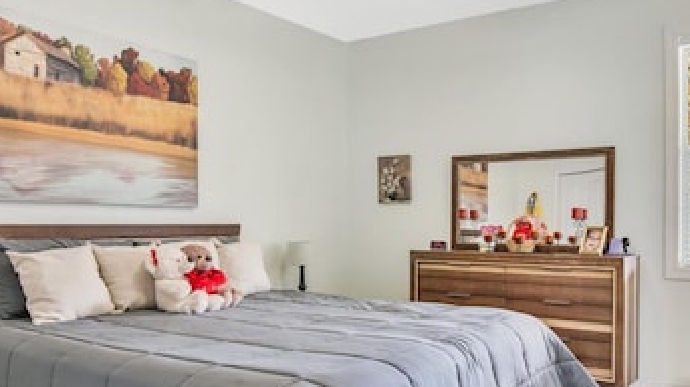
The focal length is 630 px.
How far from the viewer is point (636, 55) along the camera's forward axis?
4.42 m

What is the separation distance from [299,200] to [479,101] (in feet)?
5.49

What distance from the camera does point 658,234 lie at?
430 centimetres

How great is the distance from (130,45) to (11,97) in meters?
0.87

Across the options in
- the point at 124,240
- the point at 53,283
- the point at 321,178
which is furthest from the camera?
the point at 321,178

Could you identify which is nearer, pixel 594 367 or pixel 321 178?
pixel 594 367

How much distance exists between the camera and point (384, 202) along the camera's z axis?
560cm

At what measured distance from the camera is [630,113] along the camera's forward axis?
4442 mm

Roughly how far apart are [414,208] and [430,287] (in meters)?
0.86

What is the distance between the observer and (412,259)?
4.88 m

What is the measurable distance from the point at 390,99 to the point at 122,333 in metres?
3.54

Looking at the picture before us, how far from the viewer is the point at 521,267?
14.4ft

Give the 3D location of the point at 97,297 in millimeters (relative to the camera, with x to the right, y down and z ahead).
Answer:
(-1257, 528, 3162)

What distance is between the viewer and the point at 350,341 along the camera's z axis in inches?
95.1

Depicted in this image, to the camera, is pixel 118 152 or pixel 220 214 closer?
pixel 118 152

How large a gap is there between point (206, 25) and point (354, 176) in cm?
198

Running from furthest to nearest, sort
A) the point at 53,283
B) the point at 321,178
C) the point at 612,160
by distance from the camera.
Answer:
the point at 321,178
the point at 612,160
the point at 53,283

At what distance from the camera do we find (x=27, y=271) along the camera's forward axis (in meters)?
3.01

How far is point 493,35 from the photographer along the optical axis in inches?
198

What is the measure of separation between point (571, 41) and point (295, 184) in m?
2.40

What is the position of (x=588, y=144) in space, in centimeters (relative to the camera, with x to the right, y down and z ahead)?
(174, -35, 460)

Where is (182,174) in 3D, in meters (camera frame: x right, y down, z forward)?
(-1.11, -0.13, 4.29)
